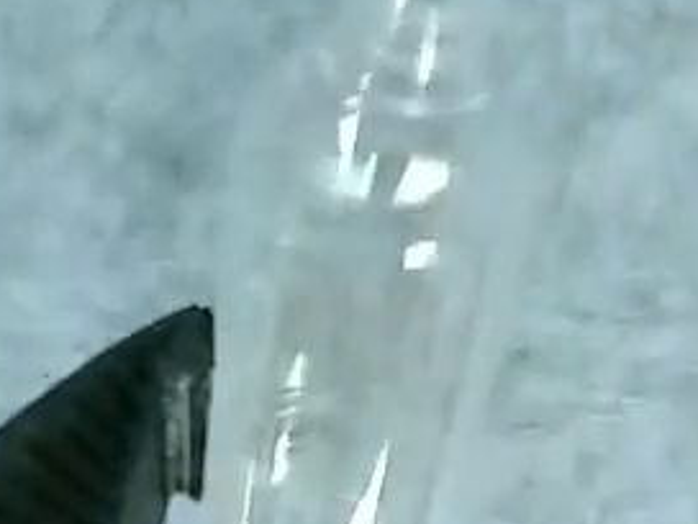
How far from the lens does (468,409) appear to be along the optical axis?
19.9 centimetres

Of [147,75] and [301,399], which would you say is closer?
[147,75]

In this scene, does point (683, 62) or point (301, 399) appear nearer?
point (683, 62)

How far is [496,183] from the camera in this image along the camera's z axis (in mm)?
173

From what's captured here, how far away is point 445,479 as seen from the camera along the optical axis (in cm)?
20.9

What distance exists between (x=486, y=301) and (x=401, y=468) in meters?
0.039

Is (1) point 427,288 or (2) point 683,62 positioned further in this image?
(1) point 427,288

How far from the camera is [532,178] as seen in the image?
17.3 cm

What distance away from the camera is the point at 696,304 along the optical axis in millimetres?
185

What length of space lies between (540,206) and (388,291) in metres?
0.028

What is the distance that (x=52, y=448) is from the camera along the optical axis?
0.103 metres

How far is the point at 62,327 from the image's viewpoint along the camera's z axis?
192mm

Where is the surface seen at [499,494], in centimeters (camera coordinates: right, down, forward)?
(2.6, 4.1, 21.1)

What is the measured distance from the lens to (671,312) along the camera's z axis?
0.186 m

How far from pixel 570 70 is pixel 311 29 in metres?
0.037

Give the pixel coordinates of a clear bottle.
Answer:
(370, 366)

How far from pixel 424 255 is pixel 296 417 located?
0.132ft

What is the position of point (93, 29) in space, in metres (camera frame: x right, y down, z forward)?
(-0.036, -0.033, 0.161)
